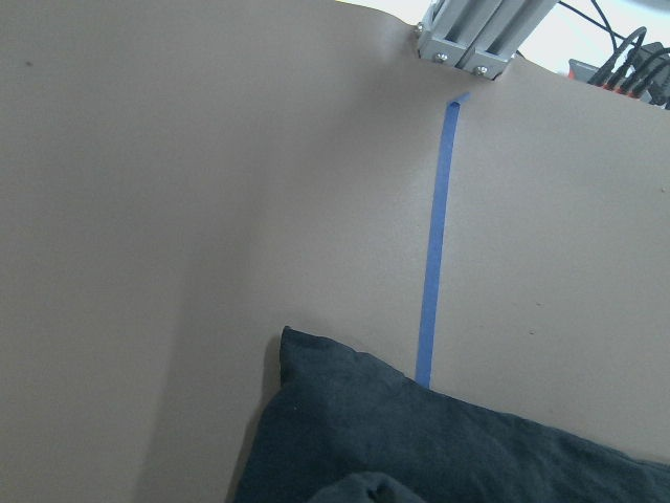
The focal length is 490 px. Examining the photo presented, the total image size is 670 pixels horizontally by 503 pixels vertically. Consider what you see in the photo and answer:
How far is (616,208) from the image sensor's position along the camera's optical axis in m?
0.371

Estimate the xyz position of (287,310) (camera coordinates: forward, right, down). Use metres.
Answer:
(0.294, -0.029, 0.034)

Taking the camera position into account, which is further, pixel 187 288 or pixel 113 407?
pixel 187 288

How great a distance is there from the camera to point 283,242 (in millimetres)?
305

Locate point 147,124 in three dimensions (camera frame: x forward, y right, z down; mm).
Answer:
(307, -119, -82)

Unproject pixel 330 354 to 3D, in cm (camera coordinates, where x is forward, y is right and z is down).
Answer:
(28.9, -0.3, 5.9)

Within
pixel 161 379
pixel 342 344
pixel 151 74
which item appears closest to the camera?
pixel 161 379

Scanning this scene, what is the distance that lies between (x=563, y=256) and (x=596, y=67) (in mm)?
294

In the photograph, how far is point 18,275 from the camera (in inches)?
10.52

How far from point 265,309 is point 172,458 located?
0.308 feet

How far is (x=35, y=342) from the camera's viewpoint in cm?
26.0

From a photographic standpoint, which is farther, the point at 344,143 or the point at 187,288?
the point at 344,143

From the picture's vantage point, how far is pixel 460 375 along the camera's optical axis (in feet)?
1.009

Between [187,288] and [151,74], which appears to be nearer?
[187,288]

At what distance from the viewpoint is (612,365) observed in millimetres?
333

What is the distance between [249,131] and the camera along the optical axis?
0.321m

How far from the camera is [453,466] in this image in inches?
11.17

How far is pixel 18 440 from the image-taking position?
246 mm

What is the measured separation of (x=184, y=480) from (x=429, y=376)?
0.500ft

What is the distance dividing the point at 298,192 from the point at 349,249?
5.0 centimetres

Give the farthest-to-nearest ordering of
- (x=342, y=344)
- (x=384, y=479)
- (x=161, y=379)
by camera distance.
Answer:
(x=342, y=344) → (x=161, y=379) → (x=384, y=479)

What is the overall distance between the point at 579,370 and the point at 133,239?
0.978ft

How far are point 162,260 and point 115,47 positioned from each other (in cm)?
14.8
